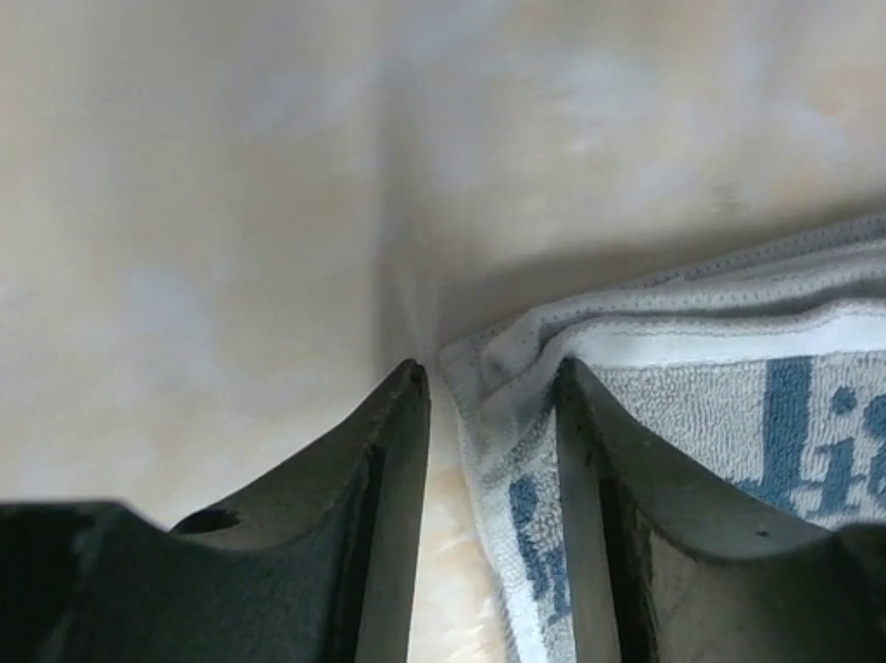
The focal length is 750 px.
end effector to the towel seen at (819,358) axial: 0.8 cm
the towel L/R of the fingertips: right
